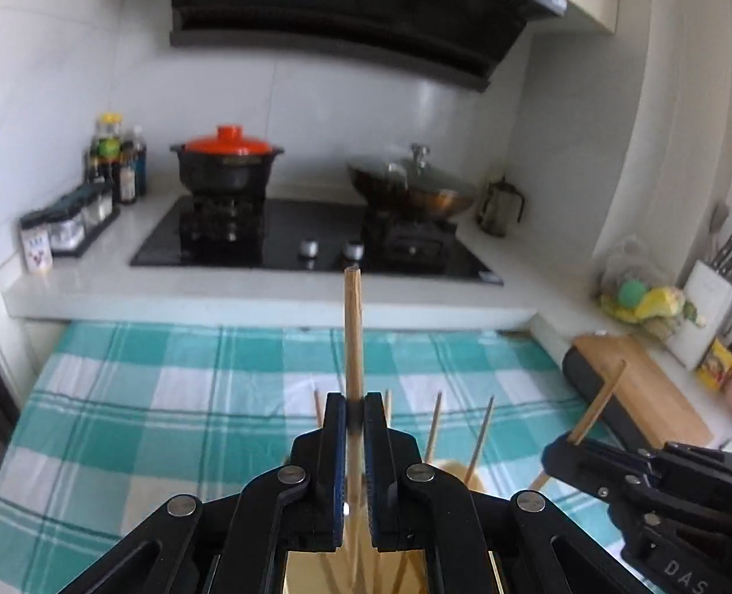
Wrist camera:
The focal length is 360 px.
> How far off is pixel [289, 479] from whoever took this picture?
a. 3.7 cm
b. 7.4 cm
b
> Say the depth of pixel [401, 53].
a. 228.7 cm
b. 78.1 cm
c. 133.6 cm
b
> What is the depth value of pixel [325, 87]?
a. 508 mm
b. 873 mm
b
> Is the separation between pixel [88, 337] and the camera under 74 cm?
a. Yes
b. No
a
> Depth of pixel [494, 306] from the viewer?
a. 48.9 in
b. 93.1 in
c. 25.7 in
c
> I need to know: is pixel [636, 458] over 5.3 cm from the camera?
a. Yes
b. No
a
